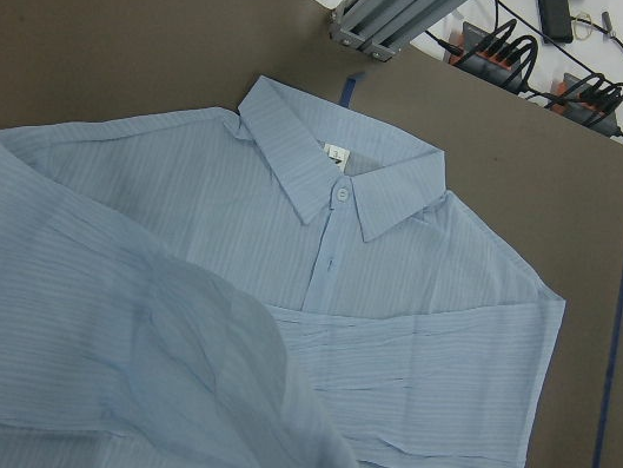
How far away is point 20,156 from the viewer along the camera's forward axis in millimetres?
418

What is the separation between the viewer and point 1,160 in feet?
1.352

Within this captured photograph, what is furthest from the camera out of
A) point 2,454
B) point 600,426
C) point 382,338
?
point 600,426

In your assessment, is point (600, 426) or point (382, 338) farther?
point (600, 426)

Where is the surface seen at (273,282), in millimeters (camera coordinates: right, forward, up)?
(-33, 486, -43)

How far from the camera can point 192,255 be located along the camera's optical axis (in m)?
0.461

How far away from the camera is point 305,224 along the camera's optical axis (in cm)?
50.0

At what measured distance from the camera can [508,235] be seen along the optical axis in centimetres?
58.8

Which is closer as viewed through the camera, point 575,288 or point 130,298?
point 130,298

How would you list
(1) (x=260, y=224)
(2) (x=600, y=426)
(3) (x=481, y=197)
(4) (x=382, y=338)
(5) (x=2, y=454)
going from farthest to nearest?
(2) (x=600, y=426) → (3) (x=481, y=197) → (4) (x=382, y=338) → (1) (x=260, y=224) → (5) (x=2, y=454)

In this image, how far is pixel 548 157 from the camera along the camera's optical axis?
0.615m

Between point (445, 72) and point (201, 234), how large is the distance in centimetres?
30.7

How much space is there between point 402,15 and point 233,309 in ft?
1.027

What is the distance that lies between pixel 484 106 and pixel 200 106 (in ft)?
1.002

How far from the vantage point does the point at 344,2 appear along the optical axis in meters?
0.496

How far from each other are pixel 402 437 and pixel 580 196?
34.4 cm

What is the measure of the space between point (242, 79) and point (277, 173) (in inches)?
3.53

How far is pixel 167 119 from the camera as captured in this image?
0.462 m

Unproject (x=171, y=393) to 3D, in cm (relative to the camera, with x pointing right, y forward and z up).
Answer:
(-10.7, 42.0, -12.1)

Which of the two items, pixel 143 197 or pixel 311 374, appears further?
pixel 311 374

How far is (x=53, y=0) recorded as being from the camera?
0.436 m

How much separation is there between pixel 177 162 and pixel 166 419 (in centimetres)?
20.6

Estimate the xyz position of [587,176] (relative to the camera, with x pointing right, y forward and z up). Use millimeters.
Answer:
(322, 635, 67)
